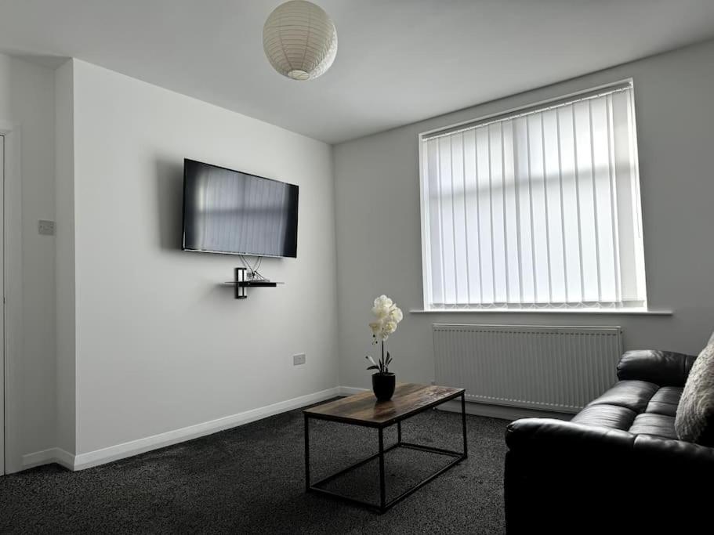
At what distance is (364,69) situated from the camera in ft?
11.8

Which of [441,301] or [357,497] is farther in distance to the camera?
[441,301]

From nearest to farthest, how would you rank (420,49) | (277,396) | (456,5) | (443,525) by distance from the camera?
(443,525) < (456,5) < (420,49) < (277,396)

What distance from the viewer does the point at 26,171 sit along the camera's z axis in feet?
10.8

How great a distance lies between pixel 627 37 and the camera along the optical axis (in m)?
3.22

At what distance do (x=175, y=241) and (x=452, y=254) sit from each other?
237cm

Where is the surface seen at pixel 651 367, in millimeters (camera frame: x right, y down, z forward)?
(1753, 597, 2947)

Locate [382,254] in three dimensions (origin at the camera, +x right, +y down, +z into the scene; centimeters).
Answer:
(25, -13, 493)

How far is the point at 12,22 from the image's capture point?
2.86 m

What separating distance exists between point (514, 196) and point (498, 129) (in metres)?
0.61

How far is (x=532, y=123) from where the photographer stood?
4.07 meters

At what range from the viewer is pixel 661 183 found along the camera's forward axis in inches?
136

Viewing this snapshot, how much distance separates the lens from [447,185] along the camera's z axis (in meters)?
4.54

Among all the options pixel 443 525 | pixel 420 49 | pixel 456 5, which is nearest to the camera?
pixel 443 525

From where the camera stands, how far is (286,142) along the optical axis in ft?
15.9

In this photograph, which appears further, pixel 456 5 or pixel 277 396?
pixel 277 396

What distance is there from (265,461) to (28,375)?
1647mm

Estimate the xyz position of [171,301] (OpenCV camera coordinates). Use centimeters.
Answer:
(-142, 26, 378)

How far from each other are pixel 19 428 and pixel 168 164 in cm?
207

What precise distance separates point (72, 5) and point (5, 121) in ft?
3.24

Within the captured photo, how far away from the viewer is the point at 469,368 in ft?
13.9

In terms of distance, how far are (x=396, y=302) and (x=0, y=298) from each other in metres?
3.15

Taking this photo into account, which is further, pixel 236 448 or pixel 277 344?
pixel 277 344
